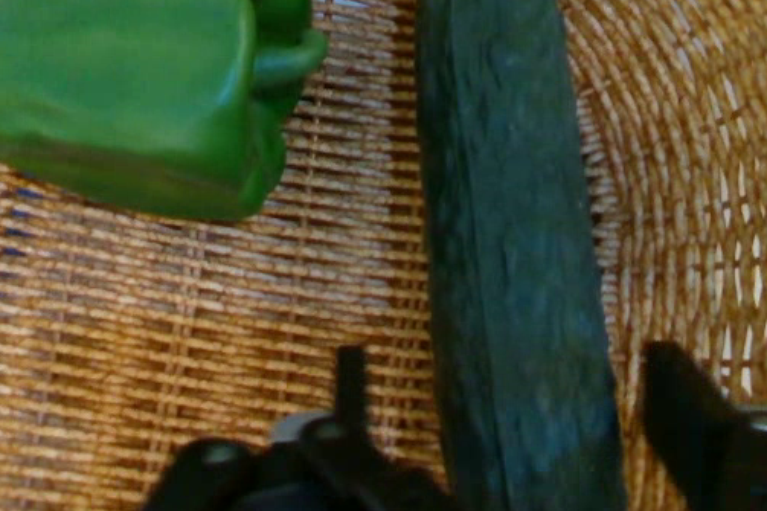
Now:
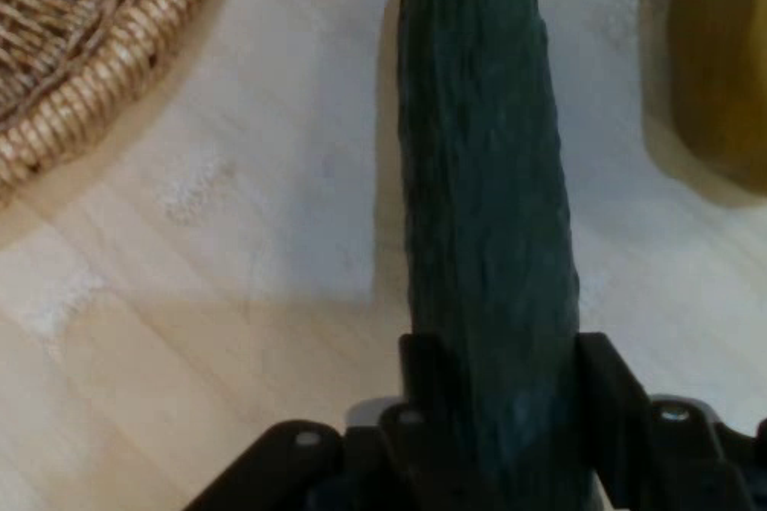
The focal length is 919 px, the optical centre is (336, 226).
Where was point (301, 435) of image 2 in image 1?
on the gripper
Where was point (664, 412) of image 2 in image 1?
on the gripper
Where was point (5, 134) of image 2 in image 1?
out of view
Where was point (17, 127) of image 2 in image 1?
out of view
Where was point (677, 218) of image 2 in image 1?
out of view
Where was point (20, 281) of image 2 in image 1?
out of view
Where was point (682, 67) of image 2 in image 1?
out of view
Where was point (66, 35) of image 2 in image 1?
out of view
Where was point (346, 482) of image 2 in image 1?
moved
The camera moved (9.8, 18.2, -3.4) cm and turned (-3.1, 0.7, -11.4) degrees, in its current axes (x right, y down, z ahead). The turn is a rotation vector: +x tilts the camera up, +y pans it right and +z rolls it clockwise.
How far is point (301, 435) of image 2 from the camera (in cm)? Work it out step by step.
Same point in image 1: it moves with the camera, so can't triangulate
Estimated depth ~ 13.6 cm
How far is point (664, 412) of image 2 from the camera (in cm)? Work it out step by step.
Same point in image 1: it moves with the camera, so can't triangulate
Estimated depth ~ 13.5 cm
